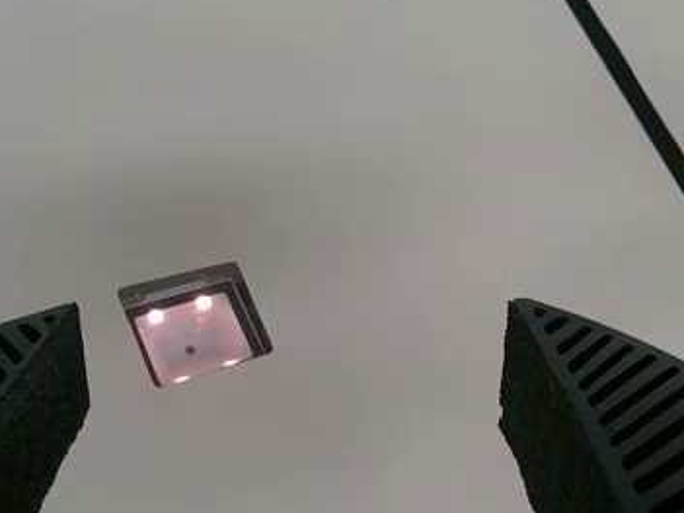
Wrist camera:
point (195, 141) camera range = 417 millimeters.
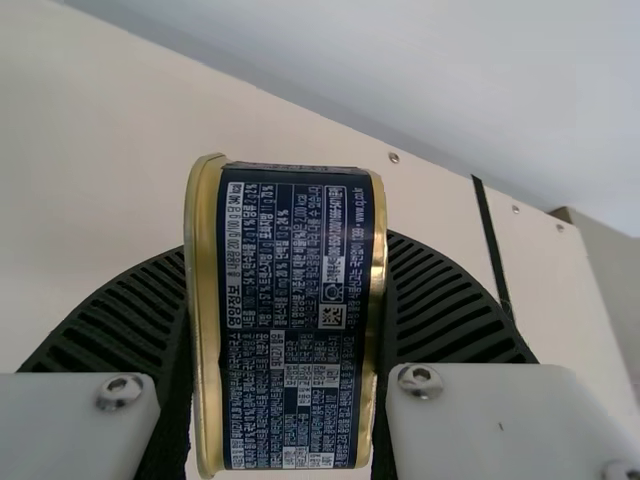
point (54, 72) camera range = 270 millimeters.
